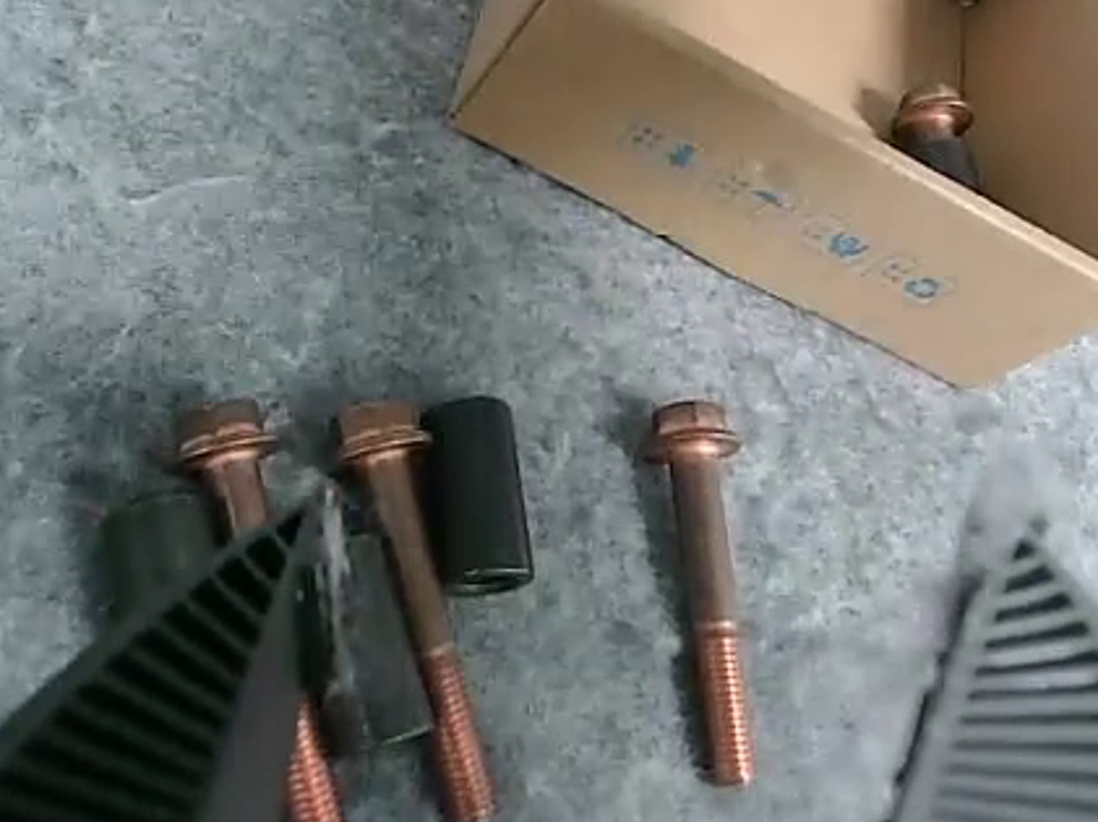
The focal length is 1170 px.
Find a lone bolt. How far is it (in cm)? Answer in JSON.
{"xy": [705, 583], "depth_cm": 22.6}
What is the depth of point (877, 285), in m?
0.266
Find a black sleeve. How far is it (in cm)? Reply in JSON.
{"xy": [475, 494], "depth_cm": 20.7}
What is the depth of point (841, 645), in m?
0.241
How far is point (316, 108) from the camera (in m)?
0.248
